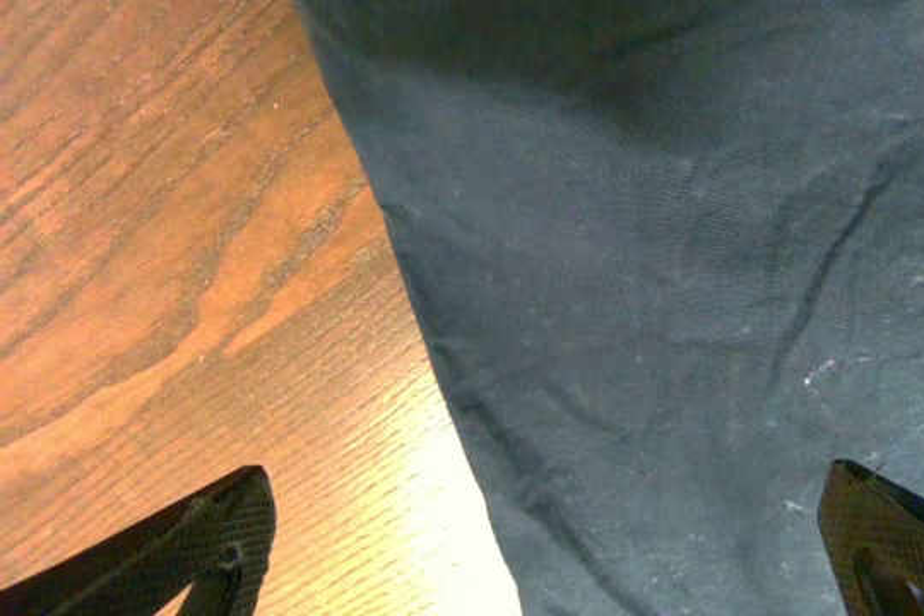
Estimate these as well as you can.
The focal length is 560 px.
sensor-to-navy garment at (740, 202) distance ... 17 cm
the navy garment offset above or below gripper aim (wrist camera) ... 3 cm up
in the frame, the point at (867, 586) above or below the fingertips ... below
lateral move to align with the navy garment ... 6 cm right
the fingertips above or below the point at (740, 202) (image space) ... below
